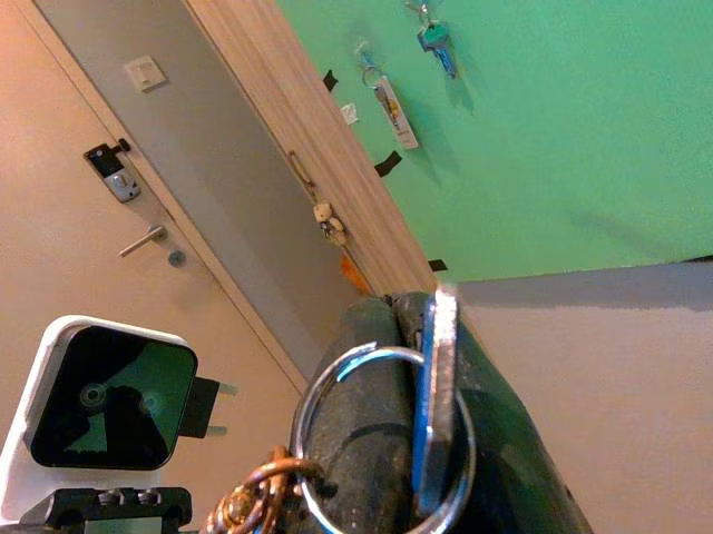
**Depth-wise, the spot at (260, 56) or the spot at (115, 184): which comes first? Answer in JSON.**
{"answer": "spot at (260, 56)"}

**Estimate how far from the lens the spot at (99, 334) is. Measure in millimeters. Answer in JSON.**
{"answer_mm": 166}

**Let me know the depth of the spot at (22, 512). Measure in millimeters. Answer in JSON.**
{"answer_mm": 153}

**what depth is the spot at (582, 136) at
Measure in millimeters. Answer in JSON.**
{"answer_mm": 353}

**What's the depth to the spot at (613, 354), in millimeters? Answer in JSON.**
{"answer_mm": 501}

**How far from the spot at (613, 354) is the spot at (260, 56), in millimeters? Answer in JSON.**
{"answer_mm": 837}

